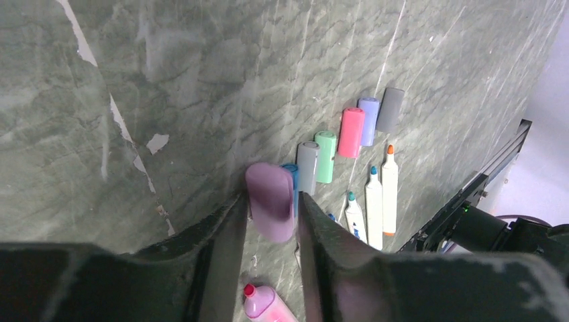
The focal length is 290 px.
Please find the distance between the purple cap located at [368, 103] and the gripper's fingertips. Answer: 0.084m.
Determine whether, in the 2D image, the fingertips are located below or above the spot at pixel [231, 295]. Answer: Above.
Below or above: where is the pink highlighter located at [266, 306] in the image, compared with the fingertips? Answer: Below.
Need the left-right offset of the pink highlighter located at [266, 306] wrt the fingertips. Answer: 0.005m to the left.
